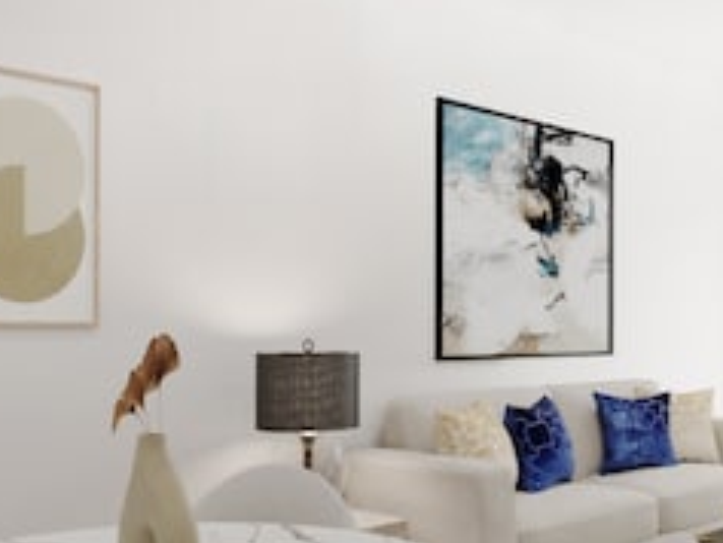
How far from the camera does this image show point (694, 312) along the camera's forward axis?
6.21 metres

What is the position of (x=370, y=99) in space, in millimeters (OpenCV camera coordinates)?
(56, -702, 4580)

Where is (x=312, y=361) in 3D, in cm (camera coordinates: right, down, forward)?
(-15, 31, 382)

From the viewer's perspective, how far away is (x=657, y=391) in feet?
18.0

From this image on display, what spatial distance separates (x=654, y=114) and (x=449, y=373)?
7.12 feet

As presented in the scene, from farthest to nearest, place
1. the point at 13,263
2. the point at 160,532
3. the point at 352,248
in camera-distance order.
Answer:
the point at 352,248
the point at 13,263
the point at 160,532

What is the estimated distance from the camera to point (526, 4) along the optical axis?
516 cm

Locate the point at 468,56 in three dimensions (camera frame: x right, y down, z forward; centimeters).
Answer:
(50, -98, 500)

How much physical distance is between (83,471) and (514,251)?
7.49 ft

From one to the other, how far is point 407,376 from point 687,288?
7.54 ft

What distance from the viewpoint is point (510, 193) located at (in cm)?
512

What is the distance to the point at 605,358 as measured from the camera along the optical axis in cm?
561

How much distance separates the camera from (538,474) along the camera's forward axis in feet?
14.9

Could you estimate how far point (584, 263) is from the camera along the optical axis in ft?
18.1

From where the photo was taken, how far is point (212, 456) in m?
3.99

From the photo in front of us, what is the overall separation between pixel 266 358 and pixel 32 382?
0.71 metres

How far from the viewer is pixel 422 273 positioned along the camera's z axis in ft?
15.6

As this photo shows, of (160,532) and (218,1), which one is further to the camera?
(218,1)

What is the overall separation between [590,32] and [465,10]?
0.90 m

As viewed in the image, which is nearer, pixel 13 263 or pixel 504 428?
pixel 13 263

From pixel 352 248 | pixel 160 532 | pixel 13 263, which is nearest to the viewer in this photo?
pixel 160 532

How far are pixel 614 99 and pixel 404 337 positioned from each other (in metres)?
2.00
